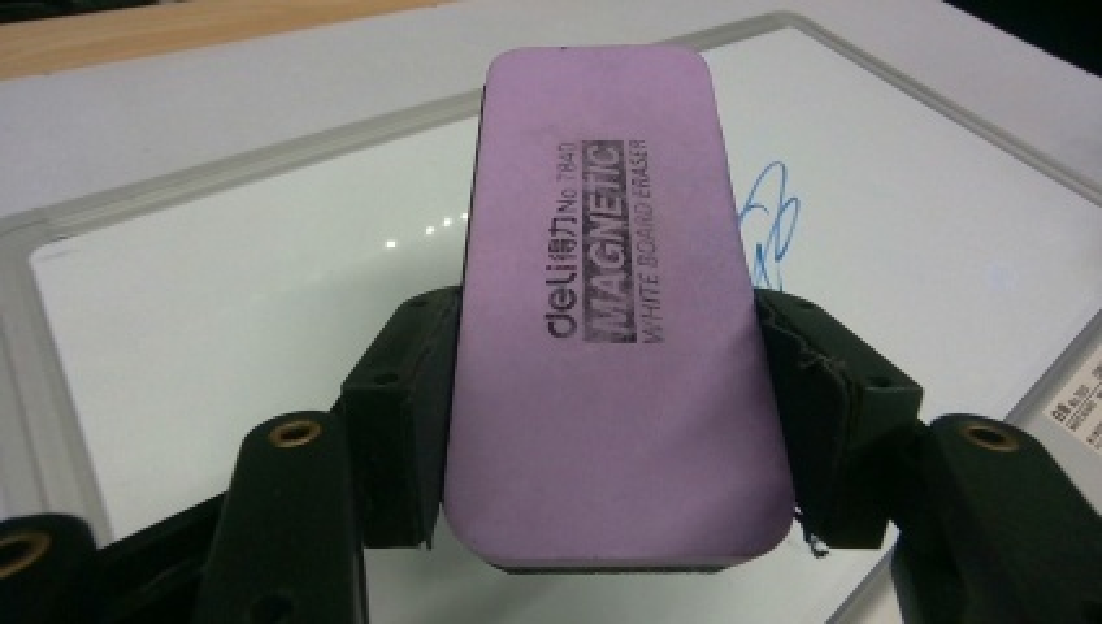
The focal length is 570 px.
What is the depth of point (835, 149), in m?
0.291
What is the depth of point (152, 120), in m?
0.244
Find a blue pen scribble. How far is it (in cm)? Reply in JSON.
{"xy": [770, 211], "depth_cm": 25.2}
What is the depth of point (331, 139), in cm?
24.2
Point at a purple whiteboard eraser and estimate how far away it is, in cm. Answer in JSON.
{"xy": [617, 461], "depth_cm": 7.8}
